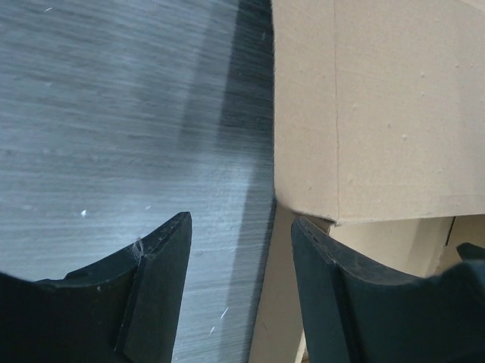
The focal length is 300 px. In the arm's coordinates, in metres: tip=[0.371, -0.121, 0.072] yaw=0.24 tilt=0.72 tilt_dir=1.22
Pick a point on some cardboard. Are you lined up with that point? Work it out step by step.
Cardboard: pixel (380, 79)
Where the gripper would land if it went straight down: (200, 183)
Offset right in the picture ≈ 0.118 m
Offset up in the picture ≈ 0.069 m
Picture right, in the arm's axes = (cos(yaw), sin(yaw)) = (cos(0.24), sin(0.24)) = (0.971, 0.238)
Picture up, in the arm's axes = (-sin(yaw), cos(yaw)) = (-0.238, 0.971)
Move = offset right · picture right + offset up · picture up = 0.118 · (0.971, 0.238) + 0.069 · (-0.238, 0.971) = (0.098, 0.095) m
Target = tip + move = (0.371, -0.121) + (0.098, 0.095) = (0.469, -0.026) m
Distance to move = √(0.098² + 0.095²) = 0.136 m
Lined up (within 0.02 m)? 0.136 ≥ 0.02, so no
